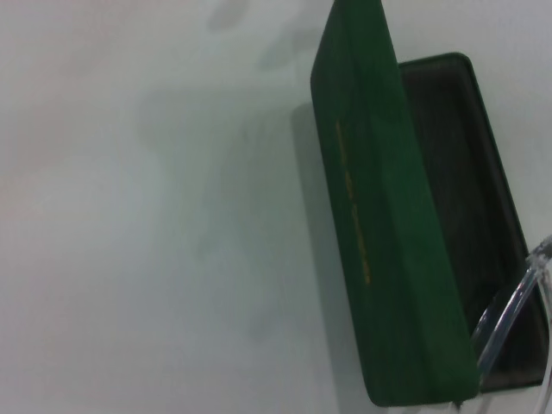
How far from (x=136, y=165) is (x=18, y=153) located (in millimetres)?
71

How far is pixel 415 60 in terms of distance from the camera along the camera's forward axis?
0.262 meters

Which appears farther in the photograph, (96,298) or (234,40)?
(234,40)

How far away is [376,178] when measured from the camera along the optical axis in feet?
0.611

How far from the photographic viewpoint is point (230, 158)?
10.87 inches

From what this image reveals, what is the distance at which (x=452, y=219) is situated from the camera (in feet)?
0.783

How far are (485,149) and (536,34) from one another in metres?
0.080

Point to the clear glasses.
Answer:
(511,310)

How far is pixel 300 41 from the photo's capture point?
29.4cm

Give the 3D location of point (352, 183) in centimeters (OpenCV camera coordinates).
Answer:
(3.3, -1.1, 21.4)

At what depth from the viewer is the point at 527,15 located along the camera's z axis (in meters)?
0.279

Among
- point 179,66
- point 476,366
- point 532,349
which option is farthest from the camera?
point 179,66

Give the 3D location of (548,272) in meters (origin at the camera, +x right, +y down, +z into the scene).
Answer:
(0.119, 0.027, 0.227)

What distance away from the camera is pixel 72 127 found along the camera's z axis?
29.8cm

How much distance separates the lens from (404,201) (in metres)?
0.177

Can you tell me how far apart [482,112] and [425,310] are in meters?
0.127

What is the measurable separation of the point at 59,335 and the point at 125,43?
169mm

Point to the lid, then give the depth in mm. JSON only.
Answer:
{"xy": [379, 233], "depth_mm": 188}

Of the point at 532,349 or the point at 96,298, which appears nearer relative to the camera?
the point at 532,349
